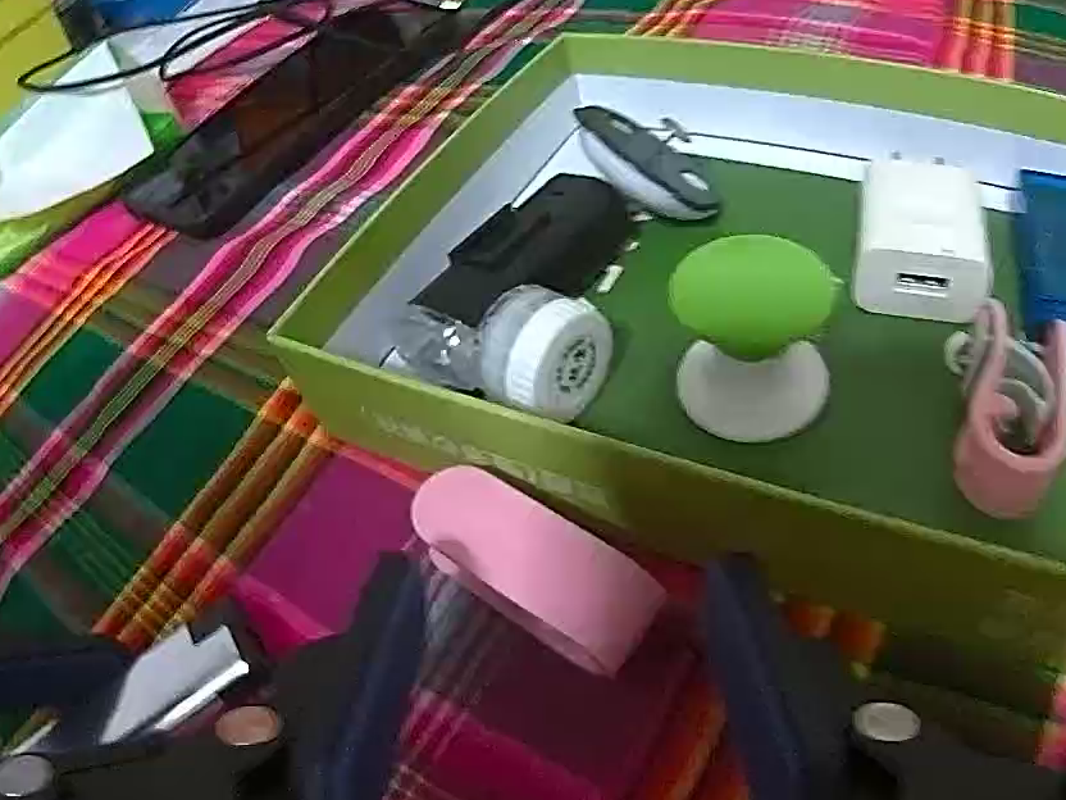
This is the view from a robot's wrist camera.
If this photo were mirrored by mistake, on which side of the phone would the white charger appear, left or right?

Left

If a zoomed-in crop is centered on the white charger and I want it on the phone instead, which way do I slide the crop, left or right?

Left

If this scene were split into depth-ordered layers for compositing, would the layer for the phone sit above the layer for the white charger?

No

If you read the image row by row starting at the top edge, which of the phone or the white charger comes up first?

The phone

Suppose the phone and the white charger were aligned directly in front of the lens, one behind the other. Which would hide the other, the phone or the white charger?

The white charger

